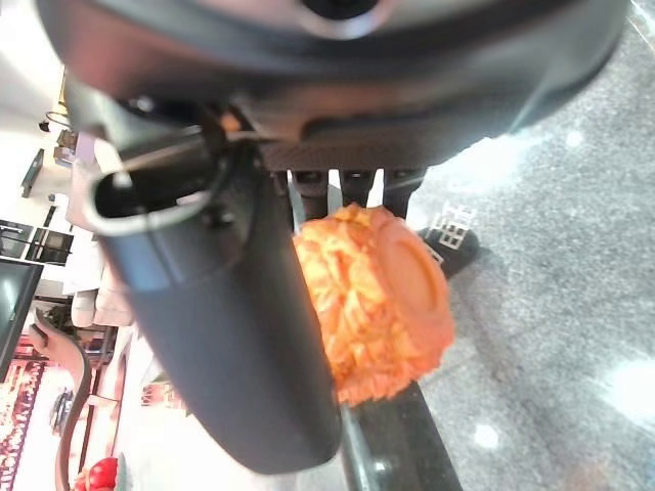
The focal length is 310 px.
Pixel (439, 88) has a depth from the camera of 4.6 centimetres.
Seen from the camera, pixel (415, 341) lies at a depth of 10.5 centimetres.
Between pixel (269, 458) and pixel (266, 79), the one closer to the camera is pixel (266, 79).
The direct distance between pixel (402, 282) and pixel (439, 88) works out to 7.7 centimetres.
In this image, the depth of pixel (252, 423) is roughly 6.4 centimetres.
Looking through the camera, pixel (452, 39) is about 4.1 centimetres away.
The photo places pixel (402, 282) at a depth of 11.3 centimetres.
